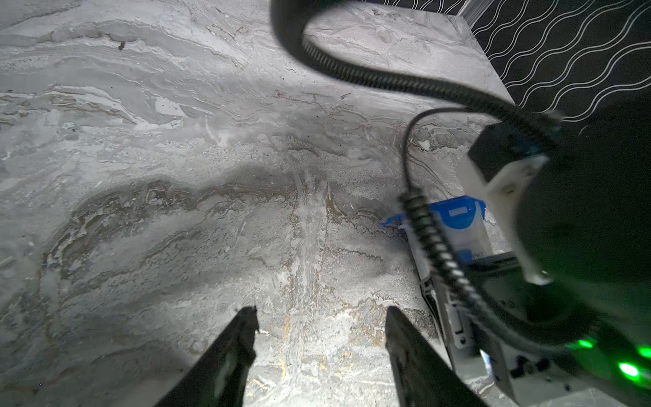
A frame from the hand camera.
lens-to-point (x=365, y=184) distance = 0.301 meters
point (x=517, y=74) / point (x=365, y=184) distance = 0.511 meters
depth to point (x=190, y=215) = 0.227 meters
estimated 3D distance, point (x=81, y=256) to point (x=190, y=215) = 0.085 meters
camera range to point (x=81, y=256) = 0.191 meters
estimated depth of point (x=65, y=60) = 0.242 meters
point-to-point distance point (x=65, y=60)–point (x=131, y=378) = 0.302 meters
